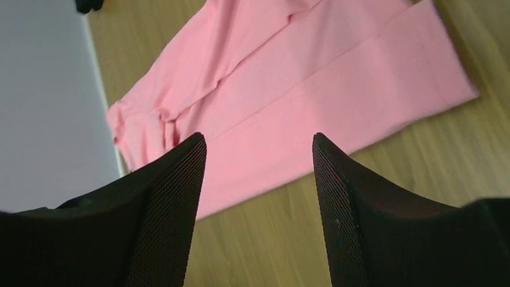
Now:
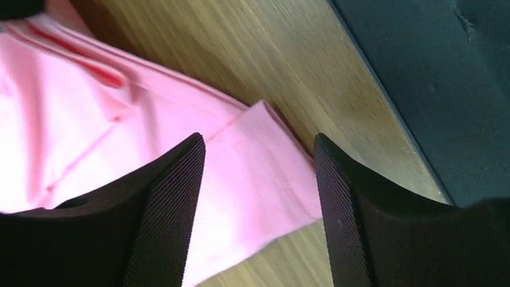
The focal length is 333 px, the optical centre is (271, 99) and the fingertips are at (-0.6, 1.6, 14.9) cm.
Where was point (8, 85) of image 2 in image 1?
out of view
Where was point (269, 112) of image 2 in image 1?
[430, 7]
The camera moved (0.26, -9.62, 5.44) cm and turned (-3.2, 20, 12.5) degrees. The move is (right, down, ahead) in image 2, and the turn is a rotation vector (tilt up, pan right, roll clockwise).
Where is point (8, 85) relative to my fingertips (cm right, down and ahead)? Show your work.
Match in image 1: out of view, so can't triangulate
Depth: about 26.3 cm
Right of the camera: about -21.1 cm
Down from the camera: about -1.1 cm
From the fingertips = (right, down, depth) - fingertips = (-21.1, -1.1, 26.3) - (-0.6, 1.6, 14.9) = (-20.5, -2.7, 11.4) cm
Would closing now pinch that exact spot? no
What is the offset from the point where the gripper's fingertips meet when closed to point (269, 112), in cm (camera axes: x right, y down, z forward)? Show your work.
Match in image 1: (430, 7)
Lens distortion: small
Corrected for the turn = (430, 7) rotated by (3.2, -20, -12.5) degrees = (282, -23)
Parallax in y = -23 - 112 = -135 px
Pixels from centre = -23 - 99 = -122 px
Depth = (focal length * move down - pixels from centre * move ahead) / parallax = (333 * (-9.62) - (-122) * 5.44) / (-135) = (-3203.46 - (-663.68)) / (-135) = -2539.78 / (-135) = 18.8 cm
Right of the camera = (x - centre x) * depth / focal length = (269 - 271) * 18.8 / 333 = -0.1 cm
Down from the camera = (y - centre y) * depth / focal length = (112 - 99) * 18.8 / 333 = 0.7 cm
From the fingertips = (right, down, depth) - fingertips = (-0.1, 0.7, 18.8) - (-0.6, 1.6, 14.9) = (0.5, -0.9, 3.9) cm
Would closing now pinch that exact spot? no
